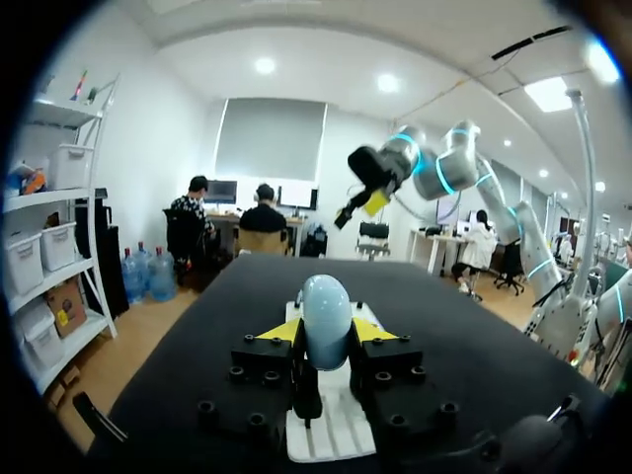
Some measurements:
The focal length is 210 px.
Q1. How far off is point column 301, row 155 from whoever took this picture?
A1. About 2.74 m

Q2. What's the distance to point column 299, row 173 from the camera position?
A2. About 2.79 m

Q3. What depth would a depth sensor at the camera report for point column 485, row 298?
A3. About 2.07 m

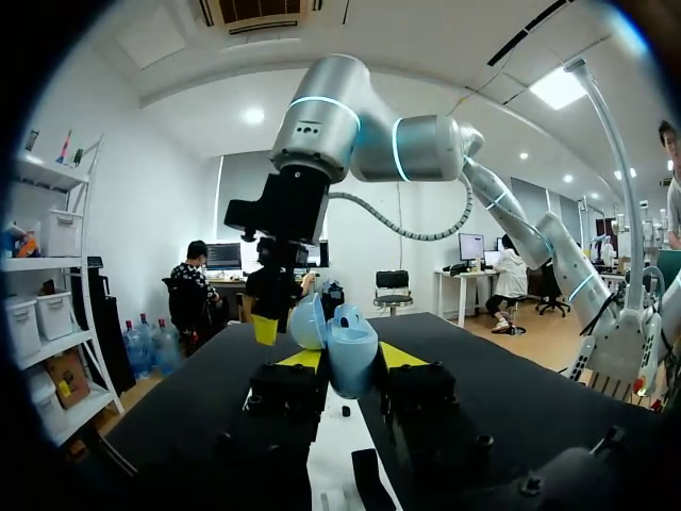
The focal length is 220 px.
Q4. How far off is point column 427, row 250 from whoever took this picture?
A4. About 2.89 m

Q5. What's the distance to point column 219, row 274 from the camera position?
A5. About 2.44 m

Q6. What depth would a depth sensor at the camera report for point column 483, row 333?
A6. About 2.12 m

